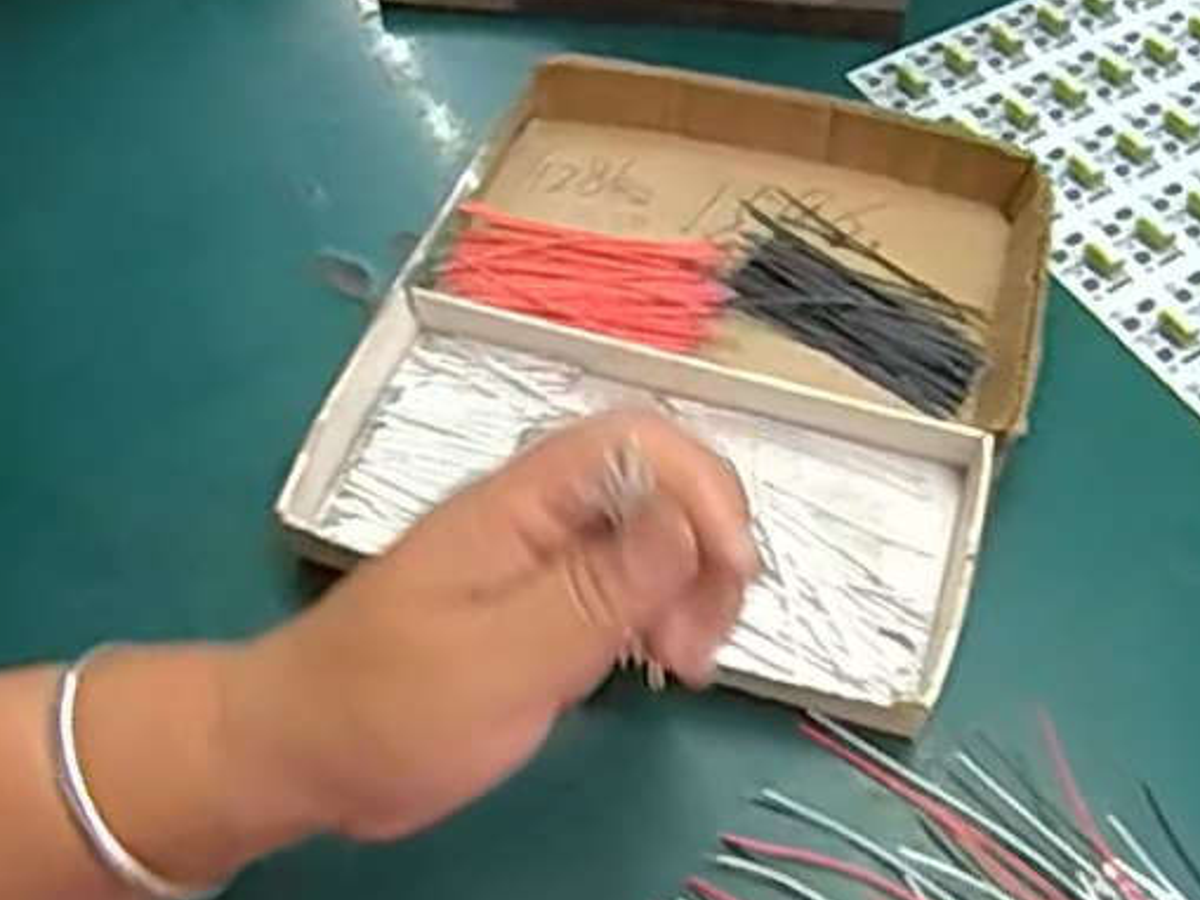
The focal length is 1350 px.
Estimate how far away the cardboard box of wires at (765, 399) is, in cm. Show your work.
Edge pixels: (330, 384), (976, 580)
Physical span ≈ 21.3 cm
Apparent span = √((976 - 330)² + (580 - 384)²) = 675 px
Depth = focal length · physical span / apparent span = 1350 · 21.3 / 675 = 42.6 cm
